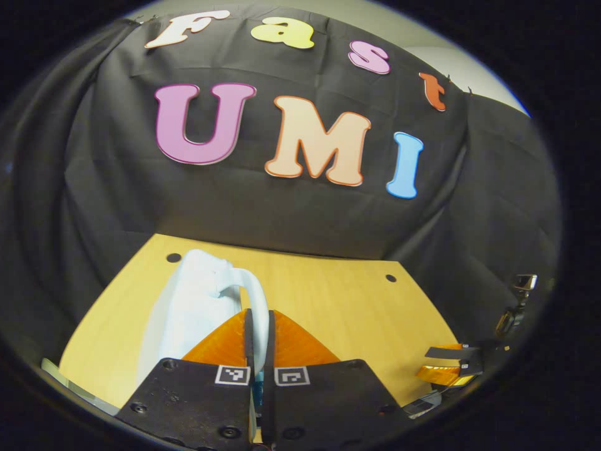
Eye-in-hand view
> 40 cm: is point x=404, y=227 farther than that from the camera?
Yes
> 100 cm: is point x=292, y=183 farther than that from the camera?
No
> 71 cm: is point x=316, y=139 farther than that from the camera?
No
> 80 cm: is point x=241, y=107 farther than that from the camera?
No
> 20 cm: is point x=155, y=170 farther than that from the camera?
Yes
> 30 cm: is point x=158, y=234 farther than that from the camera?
Yes
